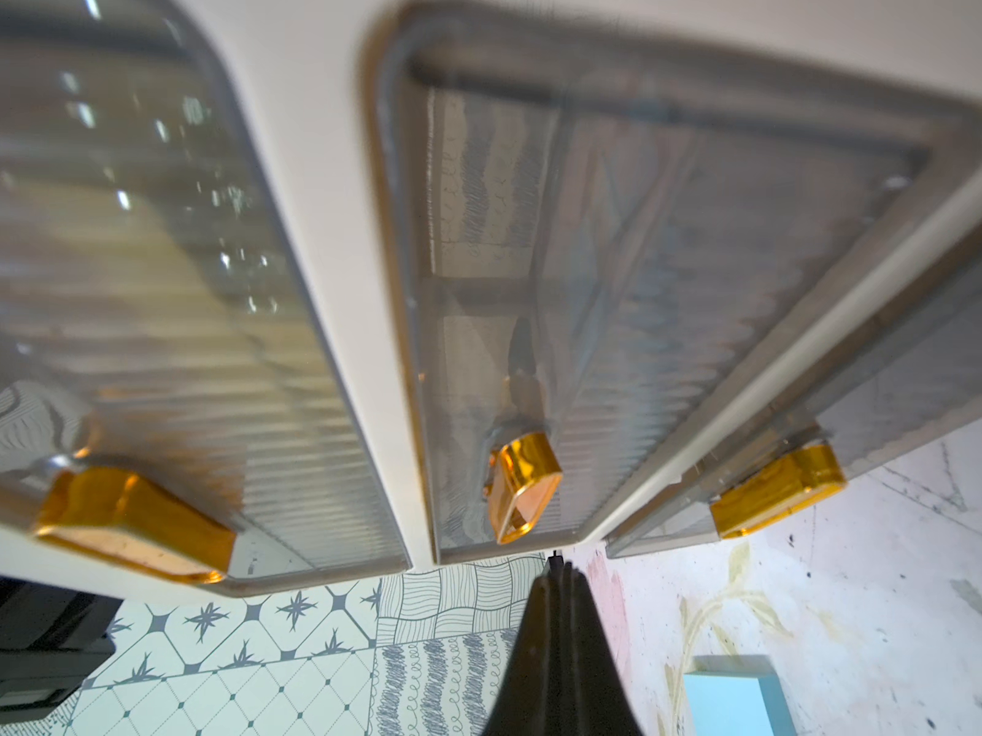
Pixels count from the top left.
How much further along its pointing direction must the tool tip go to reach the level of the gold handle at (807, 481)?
Approx. 19 millimeters.
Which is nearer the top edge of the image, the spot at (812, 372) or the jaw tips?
The spot at (812, 372).
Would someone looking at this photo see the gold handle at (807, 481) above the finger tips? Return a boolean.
True.
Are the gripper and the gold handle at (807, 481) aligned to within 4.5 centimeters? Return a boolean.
False
